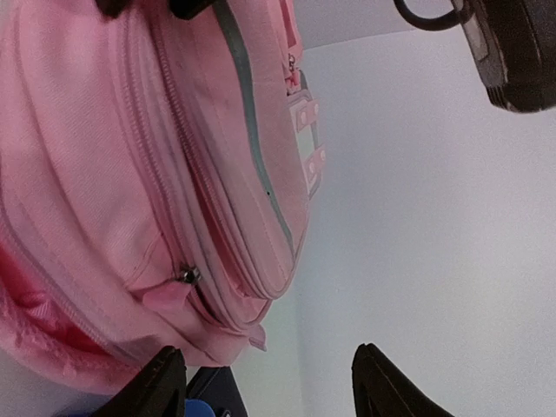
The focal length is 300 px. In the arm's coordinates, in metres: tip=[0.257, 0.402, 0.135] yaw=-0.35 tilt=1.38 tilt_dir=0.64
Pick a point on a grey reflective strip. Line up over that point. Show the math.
Grey reflective strip: pixel (228, 25)
Spot straight below the gripper: (143, 351)
Offset right in the picture ~ -0.044 m (measured parallel to the ground, though from here the point appears right of the landing spot)
Offset up in the picture ~ 0.139 m
Picture right, in the arm's axes = (cos(yaw), sin(yaw)) = (cos(-0.35), sin(-0.35)) = (0.939, -0.343)
Picture up, in the arm's axes = (-sin(yaw), cos(yaw)) = (0.343, 0.939)
Move = offset right * picture right + offset up * picture up = -0.044 * (0.939, -0.343) + 0.139 * (0.343, 0.939) = (0.006, 0.146) m
Goal = tip + move = (0.257, 0.402) + (0.006, 0.146) = (0.263, 0.548) m
Distance to move = sqrt(0.006**2 + 0.146**2) = 0.146 m
Lined up to begin with (within 0.02 m)? 0.146 >= 0.02, so no
